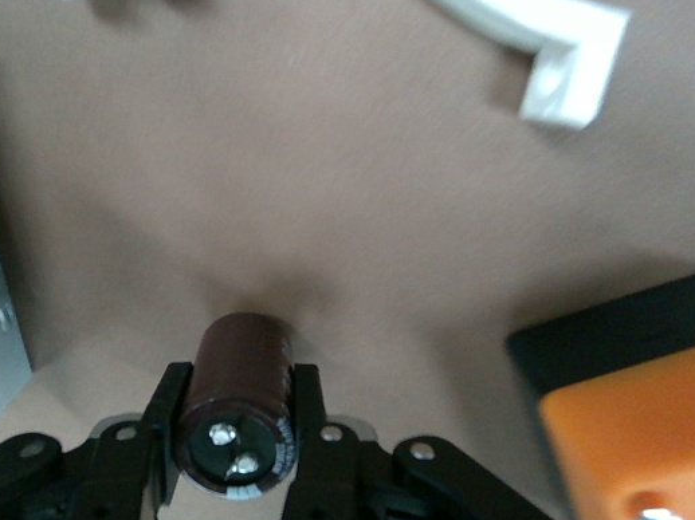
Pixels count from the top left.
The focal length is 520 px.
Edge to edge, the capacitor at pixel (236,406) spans 2.6 cm.
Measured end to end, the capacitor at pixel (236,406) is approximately 5.3 cm.
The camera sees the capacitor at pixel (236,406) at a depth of 12.4 cm.
